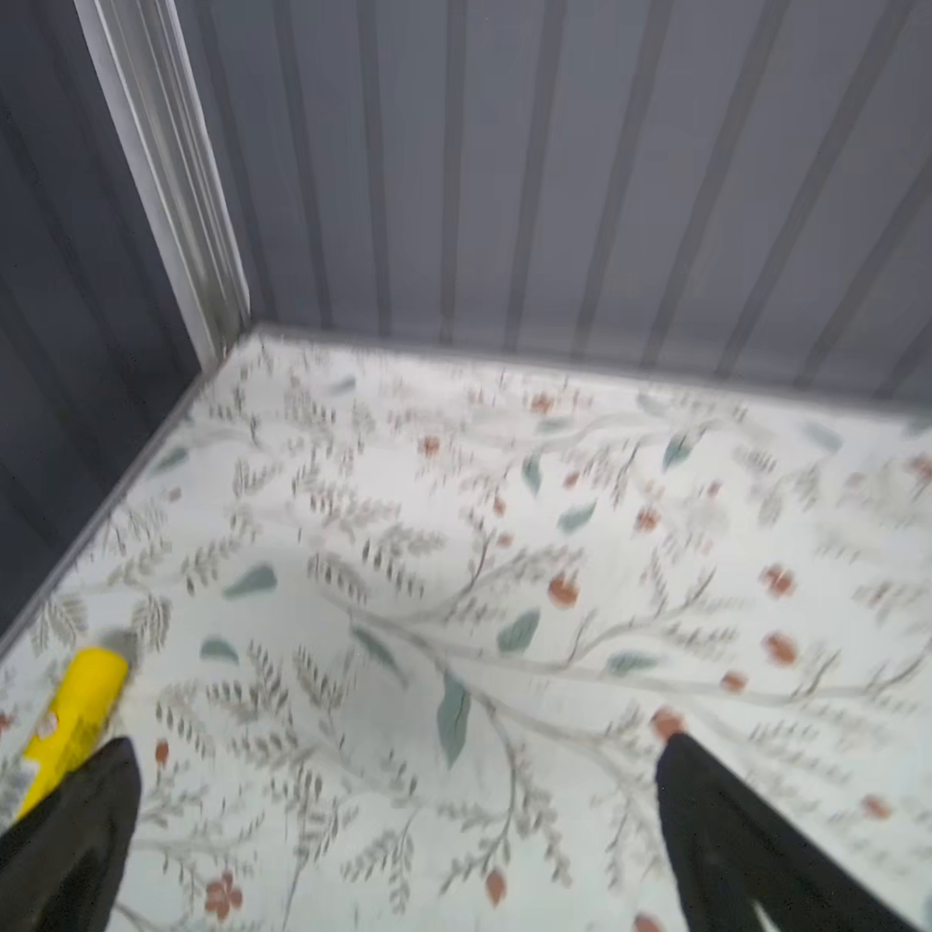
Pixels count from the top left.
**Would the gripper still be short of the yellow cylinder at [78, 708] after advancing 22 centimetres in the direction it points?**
nope

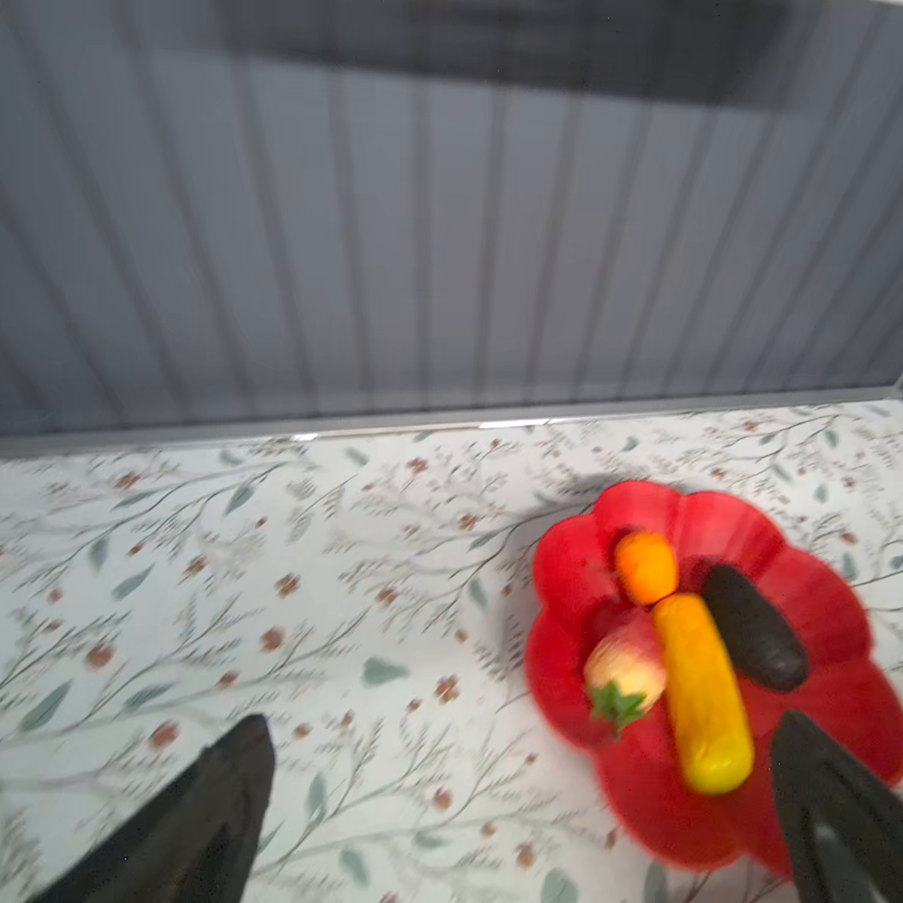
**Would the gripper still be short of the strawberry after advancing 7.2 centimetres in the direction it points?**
yep

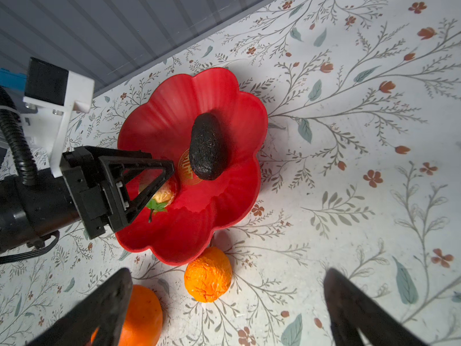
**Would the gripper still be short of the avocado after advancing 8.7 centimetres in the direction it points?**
yep

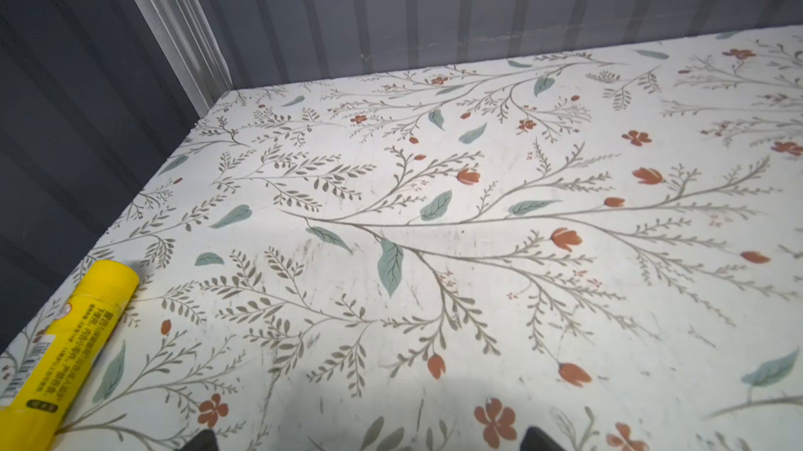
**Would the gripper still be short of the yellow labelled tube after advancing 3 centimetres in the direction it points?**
yep

